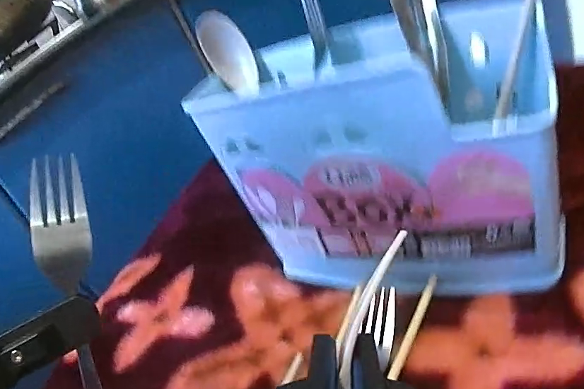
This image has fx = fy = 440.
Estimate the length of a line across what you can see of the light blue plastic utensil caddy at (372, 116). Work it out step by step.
Actual size ~ 15.6 cm
Edge pixels: (357, 23), (402, 290)
Size in pixels = sqrt((402 - 357)**2 + (290 - 23)**2) = 271 px
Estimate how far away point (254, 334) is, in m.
0.271
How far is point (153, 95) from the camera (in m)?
0.614
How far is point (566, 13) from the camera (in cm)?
124.1
